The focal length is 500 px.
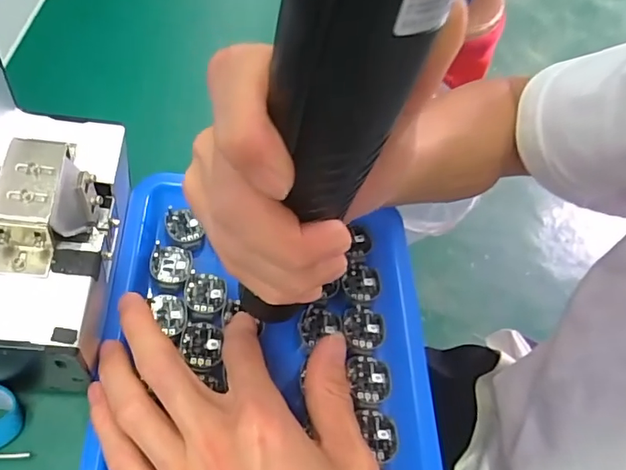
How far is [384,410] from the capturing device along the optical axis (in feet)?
0.915

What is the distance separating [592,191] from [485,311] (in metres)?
1.113

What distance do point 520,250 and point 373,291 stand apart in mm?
1204

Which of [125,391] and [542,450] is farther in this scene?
[542,450]

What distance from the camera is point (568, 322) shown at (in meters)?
0.340

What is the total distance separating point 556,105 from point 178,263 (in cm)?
24.6

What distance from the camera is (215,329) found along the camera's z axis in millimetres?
279

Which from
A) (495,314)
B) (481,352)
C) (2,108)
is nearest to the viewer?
(2,108)

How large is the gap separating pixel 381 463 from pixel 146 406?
0.419ft

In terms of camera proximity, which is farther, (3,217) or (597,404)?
(597,404)

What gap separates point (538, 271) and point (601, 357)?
119.9cm

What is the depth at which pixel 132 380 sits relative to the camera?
0.213 meters

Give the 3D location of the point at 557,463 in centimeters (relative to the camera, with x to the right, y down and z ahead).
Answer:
(13.6, 12.9, 31.1)

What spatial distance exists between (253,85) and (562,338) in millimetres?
282

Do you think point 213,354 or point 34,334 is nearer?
point 34,334

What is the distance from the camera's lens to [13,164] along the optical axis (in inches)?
7.80

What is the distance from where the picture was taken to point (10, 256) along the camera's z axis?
19.9 cm

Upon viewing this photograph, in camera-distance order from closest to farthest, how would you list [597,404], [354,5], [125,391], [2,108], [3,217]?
[354,5] → [3,217] → [125,391] → [2,108] → [597,404]

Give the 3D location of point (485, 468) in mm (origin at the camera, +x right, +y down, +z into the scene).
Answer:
(134, 186, 428)

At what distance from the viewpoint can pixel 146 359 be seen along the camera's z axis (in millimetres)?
212

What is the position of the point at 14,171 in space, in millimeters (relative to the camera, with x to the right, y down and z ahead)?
(-129, -27, 197)

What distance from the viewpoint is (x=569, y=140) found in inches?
12.52

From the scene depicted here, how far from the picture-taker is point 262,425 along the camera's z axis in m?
0.200
